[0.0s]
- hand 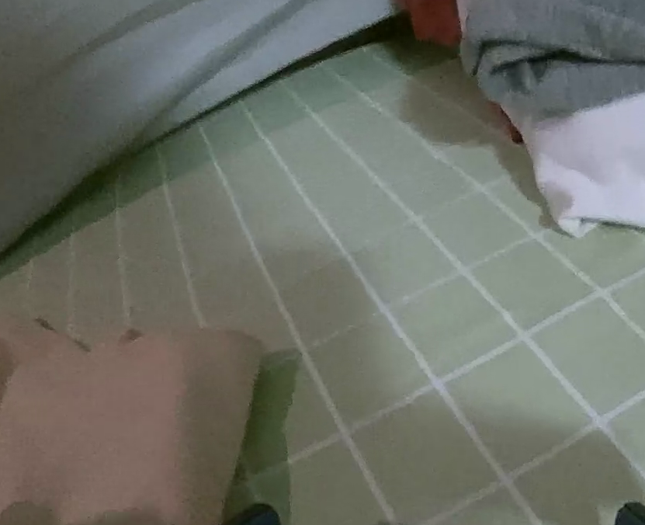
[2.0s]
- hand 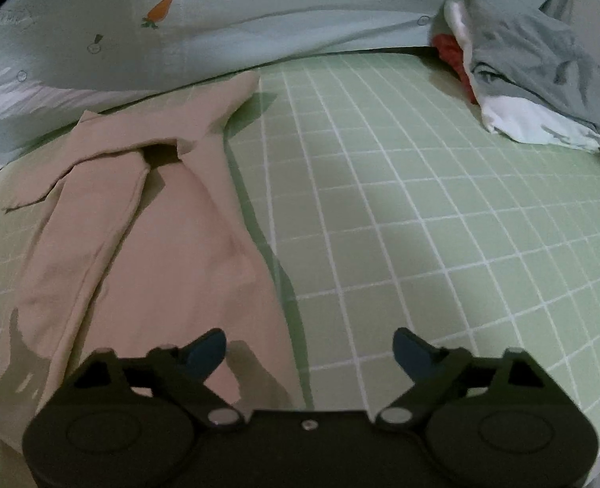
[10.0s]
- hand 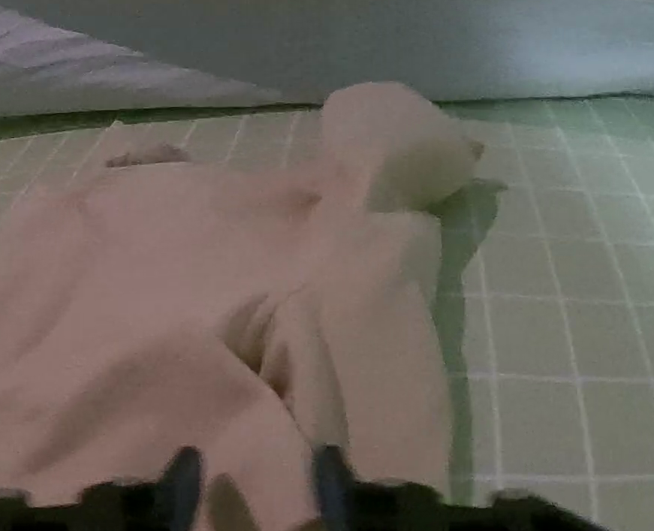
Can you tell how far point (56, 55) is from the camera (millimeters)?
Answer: 373
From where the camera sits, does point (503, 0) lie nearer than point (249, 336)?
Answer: no
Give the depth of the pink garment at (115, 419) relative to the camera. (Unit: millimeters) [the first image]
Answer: 242
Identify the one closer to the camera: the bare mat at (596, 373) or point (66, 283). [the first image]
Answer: bare mat at (596, 373)
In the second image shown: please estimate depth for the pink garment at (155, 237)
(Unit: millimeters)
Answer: 222
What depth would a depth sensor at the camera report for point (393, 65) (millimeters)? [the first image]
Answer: 440
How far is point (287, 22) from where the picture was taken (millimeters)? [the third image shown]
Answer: 354
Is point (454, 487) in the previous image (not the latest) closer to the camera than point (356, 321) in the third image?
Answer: yes
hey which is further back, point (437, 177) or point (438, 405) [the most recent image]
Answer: point (437, 177)
